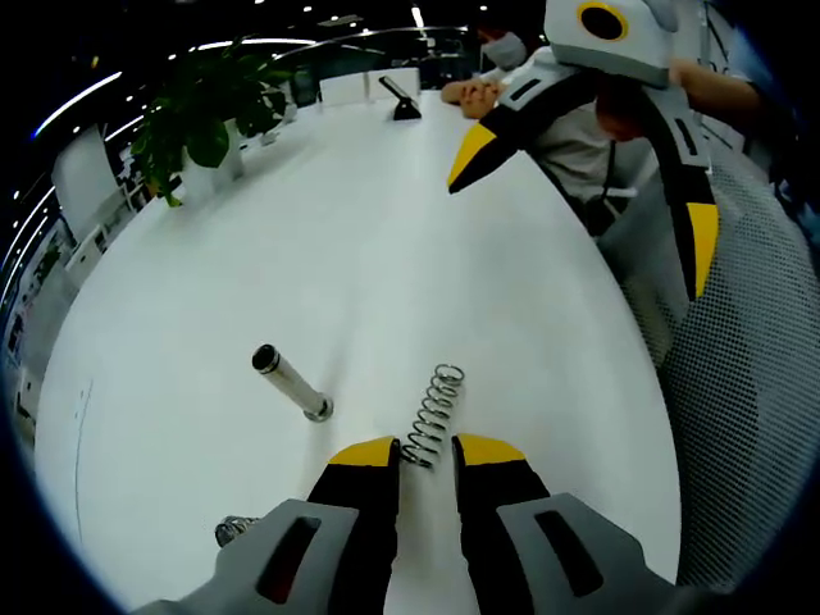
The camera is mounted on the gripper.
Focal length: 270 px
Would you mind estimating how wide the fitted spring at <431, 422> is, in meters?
about 0.016 m
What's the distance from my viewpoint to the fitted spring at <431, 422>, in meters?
about 0.132 m
